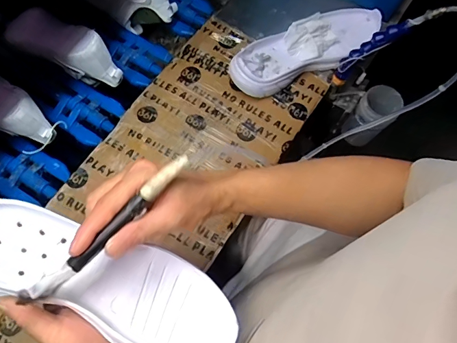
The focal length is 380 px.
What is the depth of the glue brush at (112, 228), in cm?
32.2
